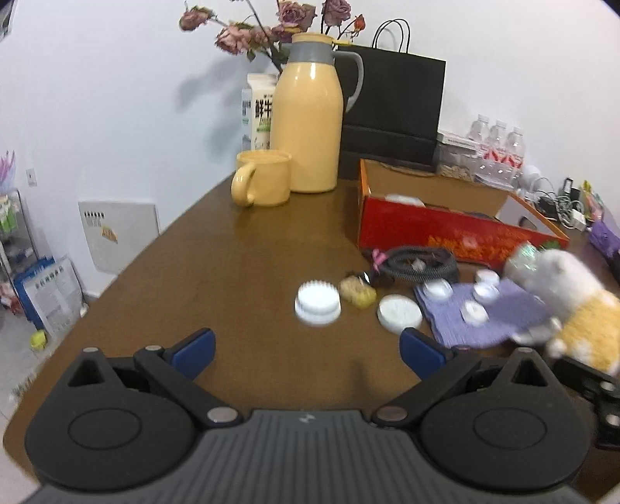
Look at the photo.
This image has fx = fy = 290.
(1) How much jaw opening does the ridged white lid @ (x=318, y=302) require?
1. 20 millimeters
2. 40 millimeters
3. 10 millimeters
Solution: 2
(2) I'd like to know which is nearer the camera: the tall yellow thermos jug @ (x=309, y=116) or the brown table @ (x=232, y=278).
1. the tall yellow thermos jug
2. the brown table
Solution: 2
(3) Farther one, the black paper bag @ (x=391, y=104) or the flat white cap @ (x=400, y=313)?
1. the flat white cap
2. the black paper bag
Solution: 2
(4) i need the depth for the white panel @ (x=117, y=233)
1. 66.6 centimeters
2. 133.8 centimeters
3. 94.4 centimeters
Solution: 3
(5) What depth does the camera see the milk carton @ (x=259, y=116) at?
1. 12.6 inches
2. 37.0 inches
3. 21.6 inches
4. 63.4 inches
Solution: 3
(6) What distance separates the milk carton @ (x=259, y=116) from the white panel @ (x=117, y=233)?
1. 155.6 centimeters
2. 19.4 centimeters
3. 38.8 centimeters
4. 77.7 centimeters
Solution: 4
